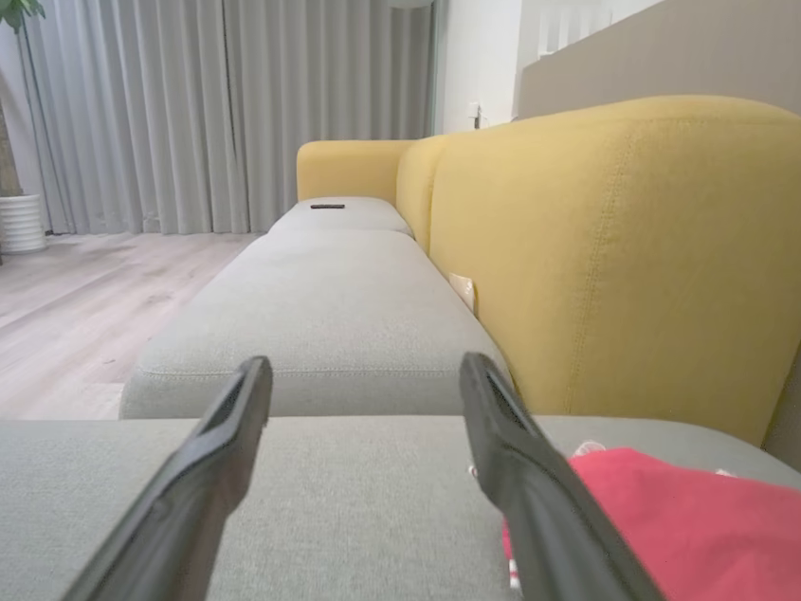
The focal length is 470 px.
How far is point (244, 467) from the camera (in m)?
0.09
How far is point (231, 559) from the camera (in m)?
0.27
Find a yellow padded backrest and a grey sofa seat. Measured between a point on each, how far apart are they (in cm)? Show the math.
Yellow padded backrest: pixel (634, 214), depth ≈ 50.0 cm
Grey sofa seat: pixel (331, 300), depth ≈ 80.7 cm
Difference in the image plane ≈ 35.3 cm
Depth difference = 80.7 − 50.0 = 30.7 cm
Distance = √(difference in the image plane² + depth difference²) = √(35.3² + 30.7²) = 46.8 cm
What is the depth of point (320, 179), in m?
2.82
